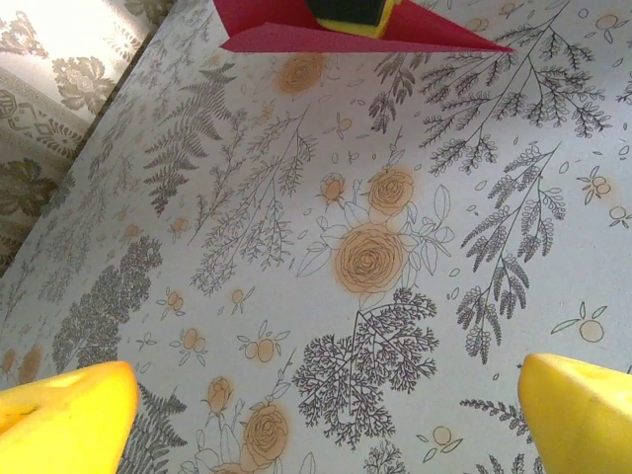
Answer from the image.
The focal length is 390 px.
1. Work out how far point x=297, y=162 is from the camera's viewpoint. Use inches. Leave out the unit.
10
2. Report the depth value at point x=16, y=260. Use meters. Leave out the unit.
0.41
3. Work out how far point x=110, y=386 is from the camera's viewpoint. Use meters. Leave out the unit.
0.08
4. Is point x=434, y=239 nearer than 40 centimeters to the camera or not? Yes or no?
Yes
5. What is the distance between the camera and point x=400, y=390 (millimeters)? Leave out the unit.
176
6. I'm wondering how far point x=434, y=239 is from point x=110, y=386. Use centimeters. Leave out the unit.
16
